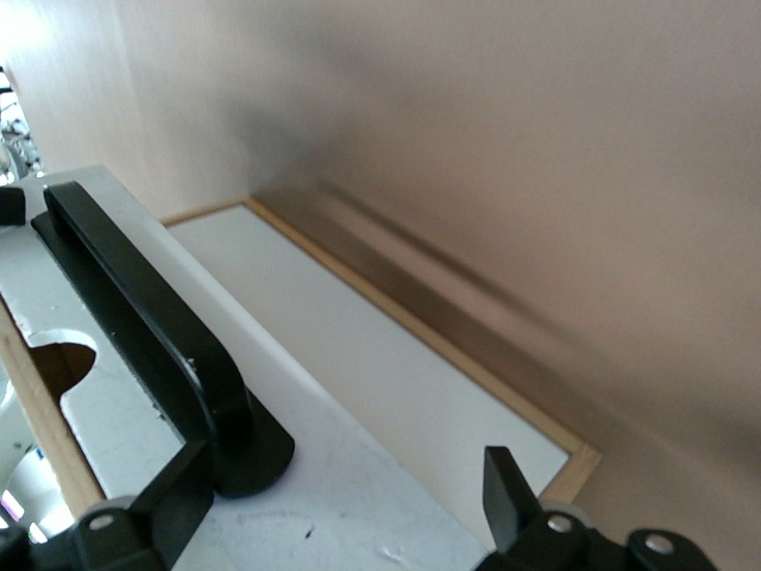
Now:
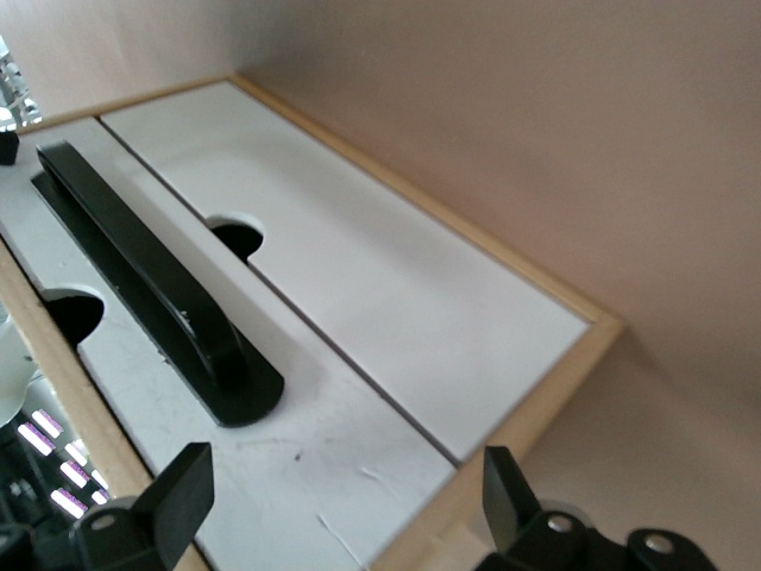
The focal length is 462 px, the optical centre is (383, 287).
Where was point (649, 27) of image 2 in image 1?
[604, 221]
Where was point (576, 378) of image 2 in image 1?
hidden
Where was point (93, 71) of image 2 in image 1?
[114, 172]
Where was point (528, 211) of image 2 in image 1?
[512, 347]
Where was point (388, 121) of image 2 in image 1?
[387, 257]
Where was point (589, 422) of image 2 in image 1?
hidden
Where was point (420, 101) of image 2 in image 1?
[416, 245]
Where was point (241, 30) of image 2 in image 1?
[259, 164]
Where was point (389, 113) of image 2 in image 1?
[388, 250]
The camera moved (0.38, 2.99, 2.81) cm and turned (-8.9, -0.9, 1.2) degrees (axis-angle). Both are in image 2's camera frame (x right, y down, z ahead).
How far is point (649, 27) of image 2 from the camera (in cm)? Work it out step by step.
Match in image 1: (604, 221)
Lens distortion: small
With the camera's turn undone = (604, 221) rotated by (8.9, 0.9, -1.2) degrees = (619, 140)
Parallax in y = 140 - 27 = 113 px
Pixels from centre = 140 - 287 = -147 px
Depth = (focal length · move down - pixels from centre · move ahead) / parallax = (462 · 2.99 - (-147) · 2.81) / 113 = (1381.38 - (-413.07)) / 113 = 1794.45 / 113 = 15.9 cm
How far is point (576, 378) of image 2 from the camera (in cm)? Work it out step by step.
Match in image 1: hidden, so can't triangulate
Depth by eye ≈ 19.8 cm
